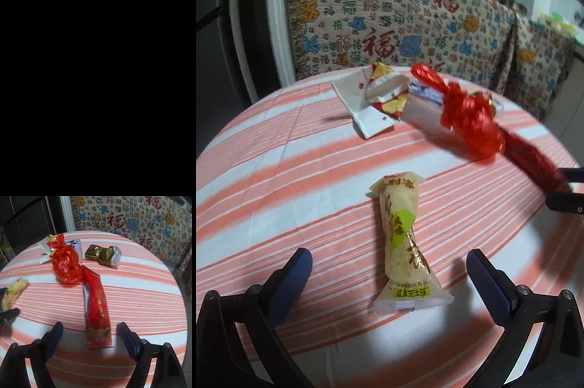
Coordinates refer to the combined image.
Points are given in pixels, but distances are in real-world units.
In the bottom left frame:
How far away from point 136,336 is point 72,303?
0.107 meters

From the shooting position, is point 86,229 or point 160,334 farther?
point 86,229

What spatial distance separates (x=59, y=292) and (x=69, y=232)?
336mm

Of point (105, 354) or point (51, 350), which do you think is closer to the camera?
point (51, 350)

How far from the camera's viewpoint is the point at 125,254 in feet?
0.697

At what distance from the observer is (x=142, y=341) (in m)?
0.071

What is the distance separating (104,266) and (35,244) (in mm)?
361

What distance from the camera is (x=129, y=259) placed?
202 millimetres

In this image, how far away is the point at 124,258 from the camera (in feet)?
0.670

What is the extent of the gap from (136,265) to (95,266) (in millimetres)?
94

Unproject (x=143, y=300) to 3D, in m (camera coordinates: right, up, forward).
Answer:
(0.082, -0.014, 0.142)

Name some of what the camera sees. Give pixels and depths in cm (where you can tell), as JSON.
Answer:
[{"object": "patterned cloth", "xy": [121, 218]}, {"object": "gold foil wrapper", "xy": [100, 253], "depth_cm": 18.8}, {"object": "small shelf rack", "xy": [0, 244]}, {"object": "dark cabinet", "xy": [25, 218]}, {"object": "long red wrapper", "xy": [97, 305], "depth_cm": 11.3}]

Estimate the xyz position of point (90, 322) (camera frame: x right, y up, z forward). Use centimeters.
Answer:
(-0.7, -3.7, 10.5)

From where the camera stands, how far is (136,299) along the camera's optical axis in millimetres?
144

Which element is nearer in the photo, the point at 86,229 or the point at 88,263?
the point at 88,263

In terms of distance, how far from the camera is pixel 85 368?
90 millimetres

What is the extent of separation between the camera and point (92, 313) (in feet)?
0.357

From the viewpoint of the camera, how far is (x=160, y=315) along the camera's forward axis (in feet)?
0.411
